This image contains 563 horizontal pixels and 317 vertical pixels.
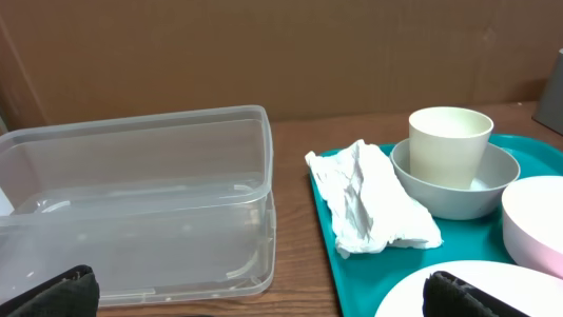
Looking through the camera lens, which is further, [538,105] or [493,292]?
[538,105]

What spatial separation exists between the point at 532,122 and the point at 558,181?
266 millimetres

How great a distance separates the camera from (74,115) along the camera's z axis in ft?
1.96

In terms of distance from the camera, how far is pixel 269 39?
54.0 cm

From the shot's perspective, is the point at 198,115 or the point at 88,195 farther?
the point at 88,195

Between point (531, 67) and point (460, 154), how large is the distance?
1.248ft

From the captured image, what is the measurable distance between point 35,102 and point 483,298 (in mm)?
713

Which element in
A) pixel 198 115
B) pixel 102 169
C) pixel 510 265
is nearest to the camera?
pixel 510 265

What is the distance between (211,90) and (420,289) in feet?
1.46

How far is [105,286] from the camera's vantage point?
29.8 cm

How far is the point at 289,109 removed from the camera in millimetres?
601

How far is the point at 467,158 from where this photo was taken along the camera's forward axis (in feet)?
1.10

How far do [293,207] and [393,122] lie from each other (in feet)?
0.89

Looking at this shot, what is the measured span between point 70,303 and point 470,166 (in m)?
0.36

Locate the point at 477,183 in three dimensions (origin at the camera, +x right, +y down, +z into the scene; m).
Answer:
(0.211, 0.028, 0.380)

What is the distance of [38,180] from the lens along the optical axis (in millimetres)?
426

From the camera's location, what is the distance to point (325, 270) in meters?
0.31

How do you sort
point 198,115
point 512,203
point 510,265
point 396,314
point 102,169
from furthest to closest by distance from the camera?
point 102,169 > point 198,115 > point 512,203 > point 510,265 > point 396,314

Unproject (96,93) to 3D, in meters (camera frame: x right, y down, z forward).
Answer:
(-0.323, -0.114, 0.579)

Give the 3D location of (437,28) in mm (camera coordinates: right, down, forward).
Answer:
(240, -201, 545)

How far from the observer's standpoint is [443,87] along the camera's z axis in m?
0.59

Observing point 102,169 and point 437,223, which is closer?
point 437,223

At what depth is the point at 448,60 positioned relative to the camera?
572mm
